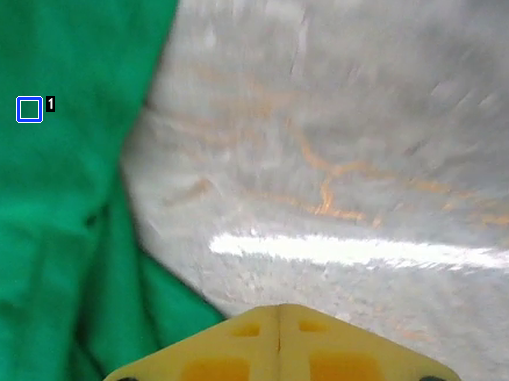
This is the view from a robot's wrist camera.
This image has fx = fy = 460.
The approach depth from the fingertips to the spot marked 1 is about 3.8 inches.
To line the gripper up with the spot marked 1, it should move 3.7 inches to the left and 0.5 inches up.
